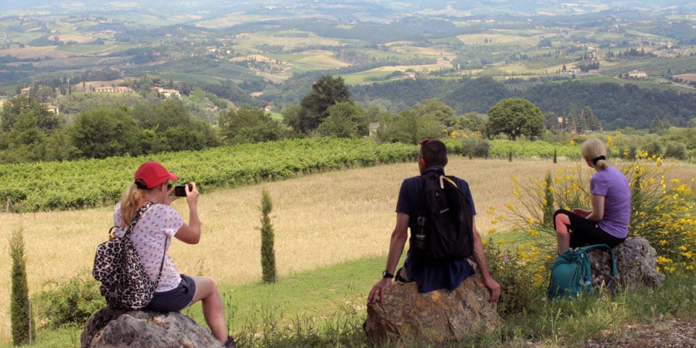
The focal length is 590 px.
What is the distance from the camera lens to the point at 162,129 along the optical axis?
7581 centimetres

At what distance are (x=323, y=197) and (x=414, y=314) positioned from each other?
25.6m

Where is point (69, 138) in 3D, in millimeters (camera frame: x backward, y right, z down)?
(-58844, -27962, -3607)

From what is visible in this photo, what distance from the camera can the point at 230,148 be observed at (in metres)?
50.0

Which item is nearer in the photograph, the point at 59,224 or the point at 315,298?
the point at 315,298

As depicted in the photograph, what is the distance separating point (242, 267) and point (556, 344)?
1093 cm

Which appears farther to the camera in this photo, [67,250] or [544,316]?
[67,250]

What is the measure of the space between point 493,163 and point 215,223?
25139 millimetres

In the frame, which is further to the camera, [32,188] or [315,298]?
[32,188]

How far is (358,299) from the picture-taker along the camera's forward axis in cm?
1009

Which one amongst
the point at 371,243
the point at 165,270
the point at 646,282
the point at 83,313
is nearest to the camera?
the point at 165,270

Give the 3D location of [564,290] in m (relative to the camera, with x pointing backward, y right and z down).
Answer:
(-5.91, 2.18, 1.17)

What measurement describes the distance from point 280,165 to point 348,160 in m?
6.49

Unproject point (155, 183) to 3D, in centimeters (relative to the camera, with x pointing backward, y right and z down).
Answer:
(-431, -141, 7)

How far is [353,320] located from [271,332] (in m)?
1.17

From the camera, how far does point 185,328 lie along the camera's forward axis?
160 inches

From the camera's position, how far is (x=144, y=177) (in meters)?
4.31

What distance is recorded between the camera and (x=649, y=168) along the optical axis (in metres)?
8.93

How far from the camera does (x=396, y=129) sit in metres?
63.6

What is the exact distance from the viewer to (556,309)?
554cm

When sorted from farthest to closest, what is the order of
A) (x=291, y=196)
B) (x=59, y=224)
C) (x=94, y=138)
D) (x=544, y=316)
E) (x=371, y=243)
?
(x=94, y=138), (x=291, y=196), (x=59, y=224), (x=371, y=243), (x=544, y=316)

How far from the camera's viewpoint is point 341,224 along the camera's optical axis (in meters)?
22.1

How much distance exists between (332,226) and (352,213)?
377cm
